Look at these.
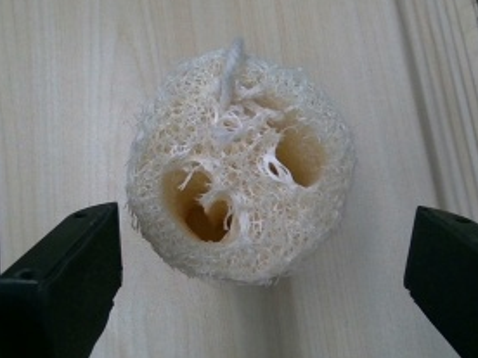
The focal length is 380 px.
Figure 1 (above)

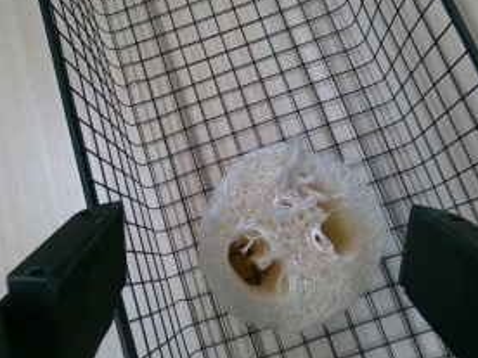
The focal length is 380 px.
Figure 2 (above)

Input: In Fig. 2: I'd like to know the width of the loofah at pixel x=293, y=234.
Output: 5.8 centimeters
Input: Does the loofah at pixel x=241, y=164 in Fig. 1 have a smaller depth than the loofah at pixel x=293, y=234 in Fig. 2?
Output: Yes
